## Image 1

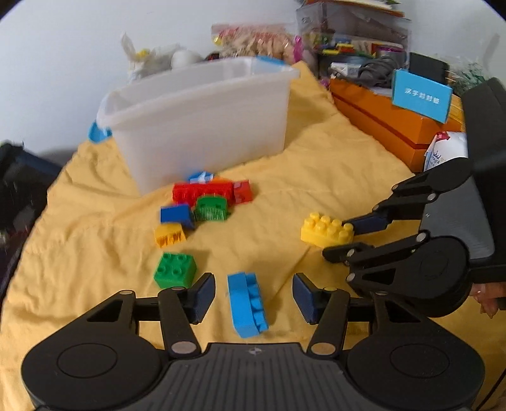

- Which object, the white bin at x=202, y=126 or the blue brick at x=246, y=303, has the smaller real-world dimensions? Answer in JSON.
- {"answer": "blue brick"}
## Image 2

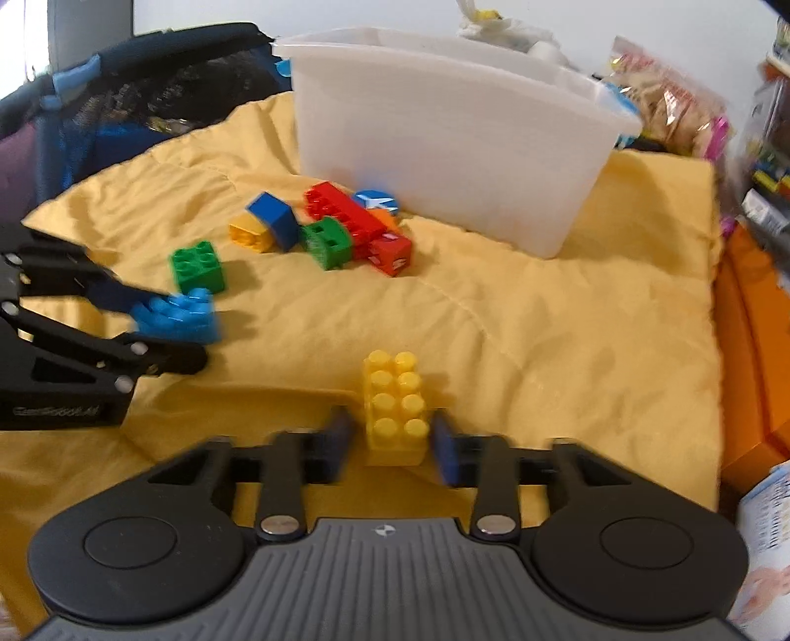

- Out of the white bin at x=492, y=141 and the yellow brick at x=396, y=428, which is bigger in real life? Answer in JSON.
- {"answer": "white bin"}
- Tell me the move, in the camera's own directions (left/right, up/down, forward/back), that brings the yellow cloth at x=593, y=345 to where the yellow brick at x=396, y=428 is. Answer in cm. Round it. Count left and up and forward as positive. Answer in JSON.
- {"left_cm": 12, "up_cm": -3, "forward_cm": -6}
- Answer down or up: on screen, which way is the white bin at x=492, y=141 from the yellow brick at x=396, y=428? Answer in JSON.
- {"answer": "up"}
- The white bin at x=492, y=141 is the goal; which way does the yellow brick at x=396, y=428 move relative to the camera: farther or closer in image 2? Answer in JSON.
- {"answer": "farther"}
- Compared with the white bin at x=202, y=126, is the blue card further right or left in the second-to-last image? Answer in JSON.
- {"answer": "right"}
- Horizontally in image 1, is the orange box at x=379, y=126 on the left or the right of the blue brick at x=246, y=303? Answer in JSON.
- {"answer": "right"}
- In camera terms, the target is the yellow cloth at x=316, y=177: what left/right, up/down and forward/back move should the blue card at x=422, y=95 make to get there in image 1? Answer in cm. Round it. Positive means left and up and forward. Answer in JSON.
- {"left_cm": 16, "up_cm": -13, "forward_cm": 6}
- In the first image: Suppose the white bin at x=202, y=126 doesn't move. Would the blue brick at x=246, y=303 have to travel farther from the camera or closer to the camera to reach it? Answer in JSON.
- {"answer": "farther"}
